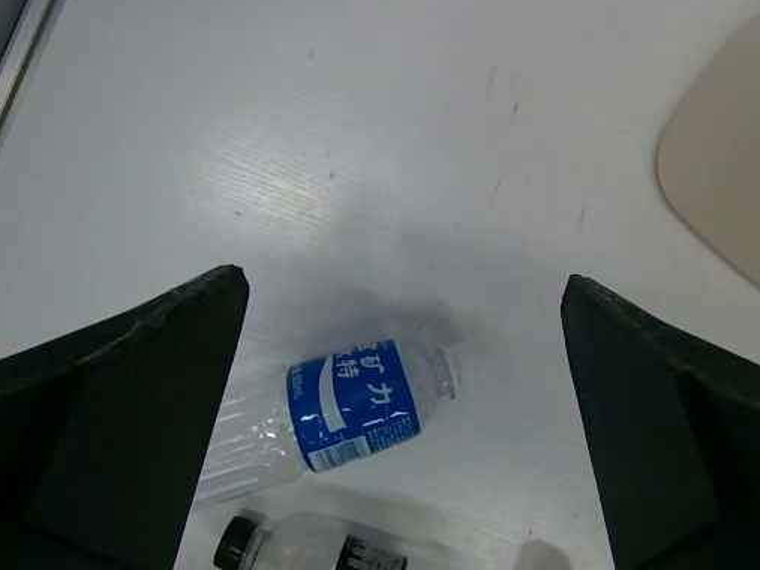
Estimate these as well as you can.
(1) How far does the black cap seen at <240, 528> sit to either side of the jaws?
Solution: 0.109 meters to the left
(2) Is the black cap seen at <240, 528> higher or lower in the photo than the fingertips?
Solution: lower
